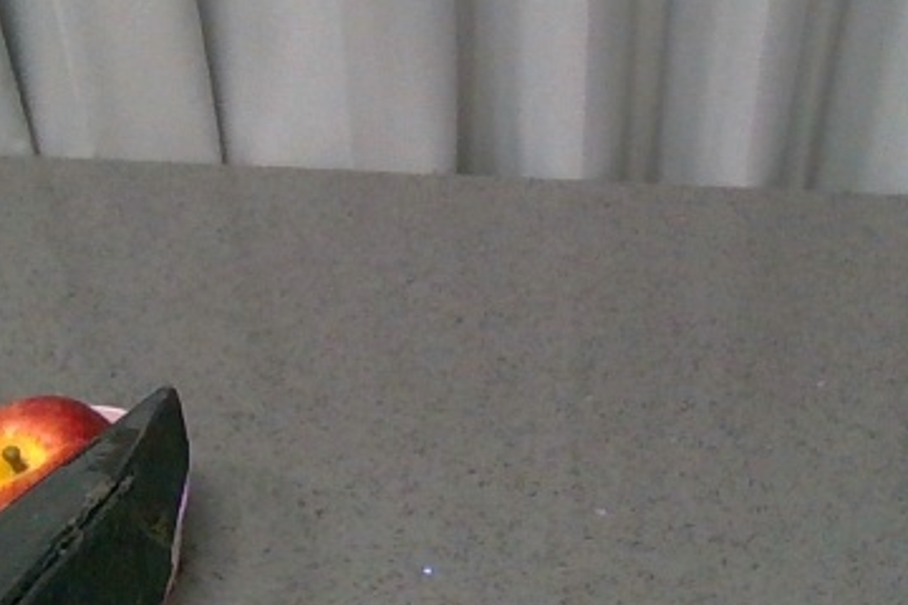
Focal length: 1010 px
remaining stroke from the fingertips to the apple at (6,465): 18.9 centimeters
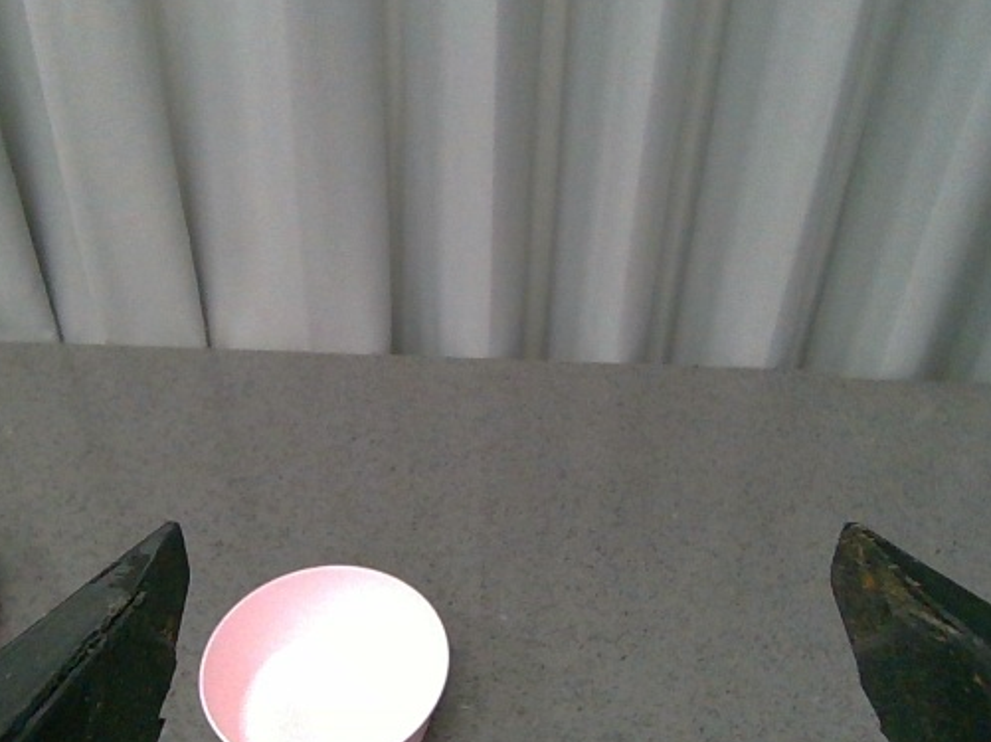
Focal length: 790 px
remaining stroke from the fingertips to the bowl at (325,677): 21.1 centimeters
